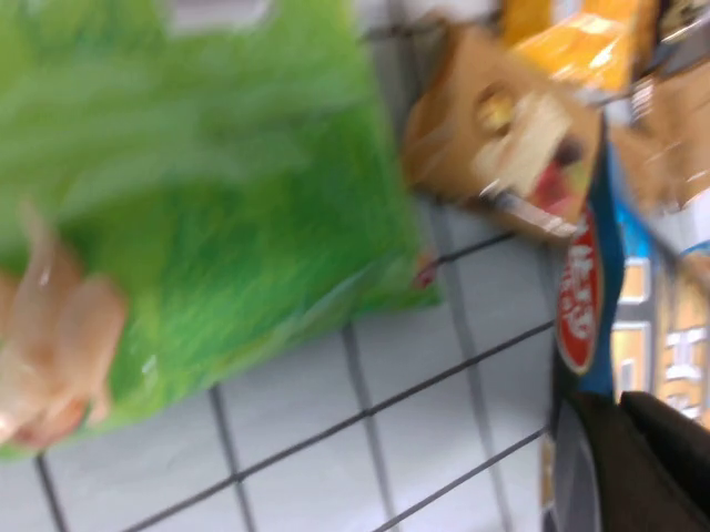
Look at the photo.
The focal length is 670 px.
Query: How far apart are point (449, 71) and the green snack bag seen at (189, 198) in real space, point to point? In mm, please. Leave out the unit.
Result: 114
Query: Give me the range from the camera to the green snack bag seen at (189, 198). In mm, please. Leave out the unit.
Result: 150
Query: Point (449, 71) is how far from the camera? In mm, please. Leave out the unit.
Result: 225
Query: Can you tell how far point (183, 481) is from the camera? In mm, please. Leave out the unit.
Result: 204
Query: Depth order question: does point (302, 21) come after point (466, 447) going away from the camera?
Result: No.
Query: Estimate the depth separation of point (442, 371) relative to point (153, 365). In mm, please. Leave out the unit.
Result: 109
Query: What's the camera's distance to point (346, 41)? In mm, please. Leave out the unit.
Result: 198
